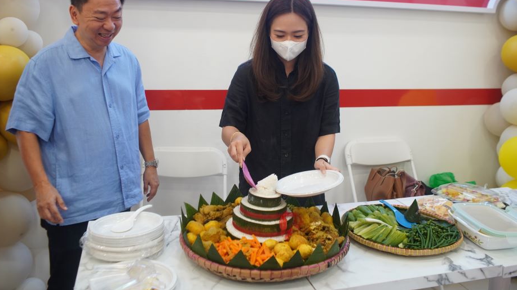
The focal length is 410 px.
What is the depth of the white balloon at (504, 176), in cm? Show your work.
Edges: (498, 167), (511, 180)
Actual size across the line of sight ≈ 15.4 cm
Apparent size = √((511 − 498)² + (180 − 167)²) = 18 px
Depth = focal length × actual size ÷ apparent size = 410 × 15.4 ÷ 18 = 350.8 cm
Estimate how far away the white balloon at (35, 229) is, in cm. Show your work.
Edges: (31, 202), (37, 250)
Actual size across the line of sight ≈ 32.6 cm
Apparent size = √((37 − 31)² + (250 − 202)²) = 48 px
Depth = focal length × actual size ÷ apparent size = 410 × 32.6 ÷ 48 = 278.5 cm
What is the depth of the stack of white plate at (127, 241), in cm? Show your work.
Edges: (82, 241), (164, 233)
Actual size across the line of sight ≈ 28.9 cm
Apparent size = √((164 − 82)² + (241 − 233)²) = 82 px
Depth = focal length × actual size ÷ apparent size = 410 × 28.9 ÷ 82 = 144.5 cm
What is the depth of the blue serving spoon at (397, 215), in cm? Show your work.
Edges: (379, 200), (411, 228)
Actual size across the line of sight ≈ 17.1 cm
Apparent size = √((411 − 379)² + (228 − 200)²) = 43 px
Depth = focal length × actual size ÷ apparent size = 410 × 17.1 ÷ 43 = 163.0 cm
